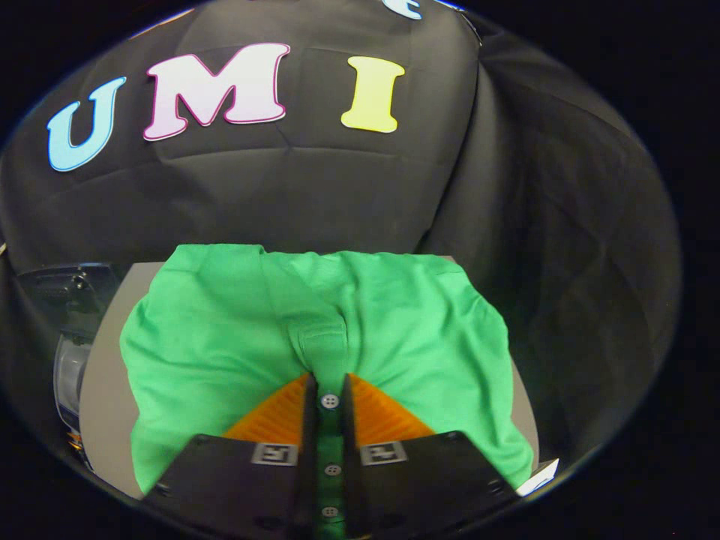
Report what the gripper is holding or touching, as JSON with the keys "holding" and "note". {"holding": null, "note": "The fingers are open over the buttoned strip of the green fabric and don't clearly grip anything; whether they touch the fabric can't be told for sure."}
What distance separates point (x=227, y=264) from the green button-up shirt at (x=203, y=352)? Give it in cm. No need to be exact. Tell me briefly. 9 centimetres
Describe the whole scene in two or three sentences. A green buttoned garment is spread over a grey surface, with a black and orange two-fingered gripper reaching over it from the bottom of the view. Behind it hangs a dark cloth with large colourful letters on it, including a blue U, a pink M and a yellow I. The round fisheye view leaves the corners of the picture black.
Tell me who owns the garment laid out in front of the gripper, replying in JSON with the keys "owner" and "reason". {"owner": null, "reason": "The photo doesn't show who the garment belongs to."}
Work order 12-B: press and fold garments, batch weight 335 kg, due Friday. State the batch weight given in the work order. The batch weight in the work order is 335 kg.
